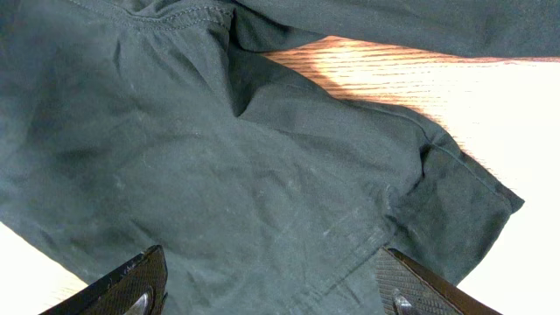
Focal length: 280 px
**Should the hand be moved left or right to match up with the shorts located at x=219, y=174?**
left

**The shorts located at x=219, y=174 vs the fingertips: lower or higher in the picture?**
higher

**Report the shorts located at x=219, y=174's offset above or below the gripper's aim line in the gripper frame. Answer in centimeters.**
down by 3.1

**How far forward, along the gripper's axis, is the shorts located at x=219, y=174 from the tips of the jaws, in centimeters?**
11.9

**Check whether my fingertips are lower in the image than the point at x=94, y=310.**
no

